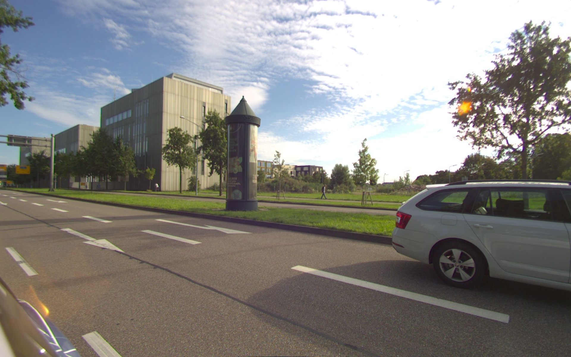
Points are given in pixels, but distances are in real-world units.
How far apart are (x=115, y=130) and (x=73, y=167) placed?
13.6 m

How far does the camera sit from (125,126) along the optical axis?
246ft

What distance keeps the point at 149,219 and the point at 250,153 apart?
5.10m

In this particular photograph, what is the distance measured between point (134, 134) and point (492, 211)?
7774 centimetres

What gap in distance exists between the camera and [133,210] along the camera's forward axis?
16.3 m

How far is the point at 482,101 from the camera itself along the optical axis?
17942 mm

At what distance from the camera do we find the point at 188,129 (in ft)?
218

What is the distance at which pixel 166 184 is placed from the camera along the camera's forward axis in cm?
6239

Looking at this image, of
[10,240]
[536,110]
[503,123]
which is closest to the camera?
[10,240]

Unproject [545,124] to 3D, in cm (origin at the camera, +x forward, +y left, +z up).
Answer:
(1691, -1510, 294)

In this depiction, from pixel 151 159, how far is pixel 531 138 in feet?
209

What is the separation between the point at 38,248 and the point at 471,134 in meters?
23.4

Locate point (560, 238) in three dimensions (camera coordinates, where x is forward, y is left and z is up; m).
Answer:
(3.40, -3.20, -0.68)

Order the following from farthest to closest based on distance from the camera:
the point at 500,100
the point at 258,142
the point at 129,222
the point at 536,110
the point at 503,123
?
1. the point at 503,123
2. the point at 536,110
3. the point at 500,100
4. the point at 258,142
5. the point at 129,222

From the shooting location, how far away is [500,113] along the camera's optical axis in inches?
727

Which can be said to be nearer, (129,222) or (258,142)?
(129,222)

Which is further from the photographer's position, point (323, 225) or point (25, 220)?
point (25, 220)

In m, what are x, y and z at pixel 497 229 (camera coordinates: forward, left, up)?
(3.79, -2.77, -0.65)

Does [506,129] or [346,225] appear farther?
[506,129]

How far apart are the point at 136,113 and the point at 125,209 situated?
6285cm

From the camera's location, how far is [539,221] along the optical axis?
11.8 feet

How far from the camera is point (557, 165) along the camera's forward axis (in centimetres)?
7016

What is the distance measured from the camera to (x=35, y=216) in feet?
44.1
